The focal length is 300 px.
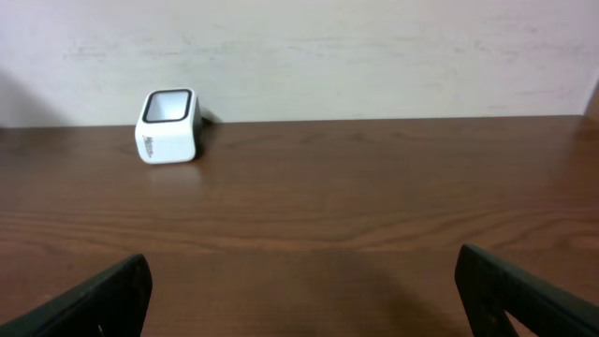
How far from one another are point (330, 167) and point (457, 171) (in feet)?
0.590

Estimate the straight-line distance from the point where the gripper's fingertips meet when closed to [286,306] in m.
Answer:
0.190

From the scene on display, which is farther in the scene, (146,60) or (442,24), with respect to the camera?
(146,60)

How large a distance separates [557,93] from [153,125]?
0.722 metres

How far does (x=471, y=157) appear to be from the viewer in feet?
1.521

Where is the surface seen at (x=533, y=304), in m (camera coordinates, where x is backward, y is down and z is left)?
(-0.064, 0.029, -0.051)

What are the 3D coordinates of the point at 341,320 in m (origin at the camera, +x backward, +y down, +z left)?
(-0.251, 0.127, -0.037)

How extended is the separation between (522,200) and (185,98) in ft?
1.662

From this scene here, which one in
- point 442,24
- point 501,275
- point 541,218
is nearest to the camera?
point 501,275

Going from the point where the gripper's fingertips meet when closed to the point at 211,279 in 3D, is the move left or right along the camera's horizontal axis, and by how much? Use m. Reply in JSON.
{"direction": "left", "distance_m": 0.082}

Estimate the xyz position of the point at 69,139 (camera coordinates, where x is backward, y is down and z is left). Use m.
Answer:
(-0.572, -0.052, 0.432)

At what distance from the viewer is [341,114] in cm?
60.0

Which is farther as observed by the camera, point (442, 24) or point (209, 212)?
point (442, 24)

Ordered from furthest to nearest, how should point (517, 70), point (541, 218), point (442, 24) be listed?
point (517, 70) > point (442, 24) > point (541, 218)

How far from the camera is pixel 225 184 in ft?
1.396

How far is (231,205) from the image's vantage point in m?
0.386

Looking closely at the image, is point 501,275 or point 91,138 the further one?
point 91,138

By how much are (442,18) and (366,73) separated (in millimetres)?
150

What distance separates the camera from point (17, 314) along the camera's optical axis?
0.268 meters

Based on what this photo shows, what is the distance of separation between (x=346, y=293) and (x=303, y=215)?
11.4cm

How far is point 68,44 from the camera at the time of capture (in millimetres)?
543

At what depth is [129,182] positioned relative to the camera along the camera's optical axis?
1.451ft

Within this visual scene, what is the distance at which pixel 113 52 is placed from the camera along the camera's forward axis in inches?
21.61

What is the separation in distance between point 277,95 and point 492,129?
0.399 meters

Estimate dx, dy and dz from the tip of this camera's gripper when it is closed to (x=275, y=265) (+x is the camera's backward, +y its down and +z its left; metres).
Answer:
(-0.207, 0.063, 0.021)

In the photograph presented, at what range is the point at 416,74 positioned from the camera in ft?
1.827

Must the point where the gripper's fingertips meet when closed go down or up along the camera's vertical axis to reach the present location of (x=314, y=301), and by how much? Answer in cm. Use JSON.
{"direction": "down", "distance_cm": 8.3}
